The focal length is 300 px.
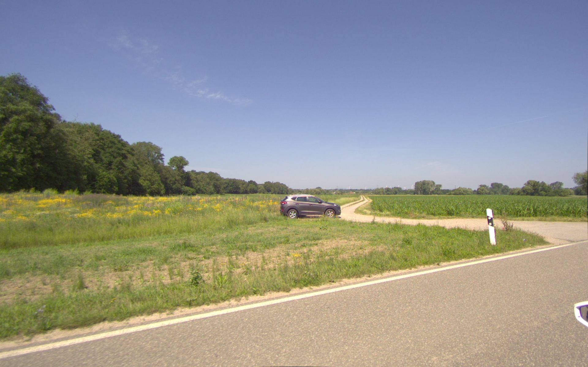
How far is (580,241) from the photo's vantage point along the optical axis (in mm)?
8736

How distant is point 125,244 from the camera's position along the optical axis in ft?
36.6

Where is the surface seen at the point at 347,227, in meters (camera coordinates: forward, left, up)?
(14.67, -2.48, -1.94)

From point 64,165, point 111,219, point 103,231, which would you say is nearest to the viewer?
point 103,231

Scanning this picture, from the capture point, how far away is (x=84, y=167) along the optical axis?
79668 millimetres

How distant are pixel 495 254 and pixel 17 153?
73469 mm

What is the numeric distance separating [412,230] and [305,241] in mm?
5228

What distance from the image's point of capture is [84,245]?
11168mm

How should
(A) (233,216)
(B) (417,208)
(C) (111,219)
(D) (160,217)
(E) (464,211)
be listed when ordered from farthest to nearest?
(B) (417,208) > (E) (464,211) > (A) (233,216) > (D) (160,217) > (C) (111,219)

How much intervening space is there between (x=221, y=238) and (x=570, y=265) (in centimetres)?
1026

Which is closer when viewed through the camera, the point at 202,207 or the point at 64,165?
the point at 202,207

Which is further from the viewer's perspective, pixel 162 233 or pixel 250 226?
pixel 250 226

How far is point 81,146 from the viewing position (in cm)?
7617

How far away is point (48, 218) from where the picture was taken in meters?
14.4

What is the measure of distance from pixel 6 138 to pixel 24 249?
6144 cm

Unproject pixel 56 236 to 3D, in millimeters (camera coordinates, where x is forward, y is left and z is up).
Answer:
(12342, 9823, -2012)

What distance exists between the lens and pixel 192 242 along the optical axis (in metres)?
11.4

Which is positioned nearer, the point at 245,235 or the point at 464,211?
the point at 245,235

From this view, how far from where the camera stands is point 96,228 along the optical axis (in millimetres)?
13599

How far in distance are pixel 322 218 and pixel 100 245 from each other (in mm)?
11183

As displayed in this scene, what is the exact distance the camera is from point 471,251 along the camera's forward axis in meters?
7.01

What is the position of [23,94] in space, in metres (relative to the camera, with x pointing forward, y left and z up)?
(58.79, 53.28, 17.13)

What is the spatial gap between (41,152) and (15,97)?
1076 centimetres
